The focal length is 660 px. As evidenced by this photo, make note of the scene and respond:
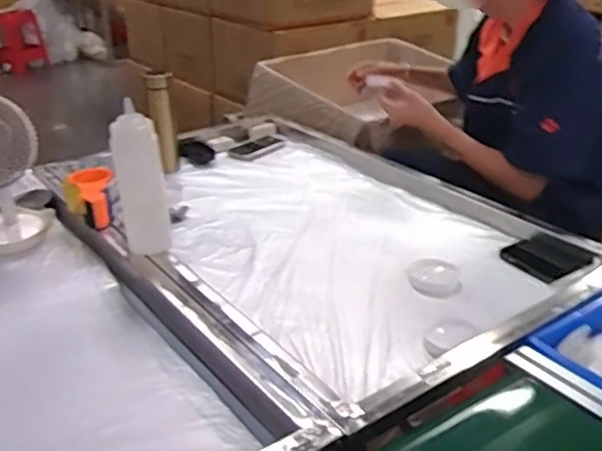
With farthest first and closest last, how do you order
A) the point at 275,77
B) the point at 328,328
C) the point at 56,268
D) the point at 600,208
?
the point at 275,77, the point at 600,208, the point at 56,268, the point at 328,328

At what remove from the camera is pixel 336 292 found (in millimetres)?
1019

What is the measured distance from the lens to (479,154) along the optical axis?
53.55 inches

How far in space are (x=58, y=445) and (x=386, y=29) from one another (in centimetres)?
245.1

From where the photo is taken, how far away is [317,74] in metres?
1.96

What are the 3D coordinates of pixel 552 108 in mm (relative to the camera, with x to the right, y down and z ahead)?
(493, -229, 1317)

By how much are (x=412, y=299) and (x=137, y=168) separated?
1.521ft

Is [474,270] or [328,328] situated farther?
[474,270]

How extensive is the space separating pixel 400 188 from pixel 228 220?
0.38 m

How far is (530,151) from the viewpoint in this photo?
1.31 metres

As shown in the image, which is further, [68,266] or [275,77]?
[275,77]

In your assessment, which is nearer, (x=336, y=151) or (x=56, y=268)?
(x=56, y=268)

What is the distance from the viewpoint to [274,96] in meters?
1.86

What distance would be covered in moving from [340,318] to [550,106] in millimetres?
669

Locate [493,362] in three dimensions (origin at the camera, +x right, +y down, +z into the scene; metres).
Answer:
(0.241, 0.172, 0.840)

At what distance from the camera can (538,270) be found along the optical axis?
107.2 cm

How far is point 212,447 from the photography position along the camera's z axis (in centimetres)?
73.3

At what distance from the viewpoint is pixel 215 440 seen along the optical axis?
29.31 inches

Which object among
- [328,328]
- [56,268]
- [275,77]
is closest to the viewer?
[328,328]

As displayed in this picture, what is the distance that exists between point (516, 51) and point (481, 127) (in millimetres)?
173

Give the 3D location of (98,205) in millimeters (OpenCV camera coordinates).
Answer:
(-342, -35, 1111)

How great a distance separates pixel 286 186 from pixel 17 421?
77.8 cm

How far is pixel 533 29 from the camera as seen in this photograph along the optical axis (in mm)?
1313
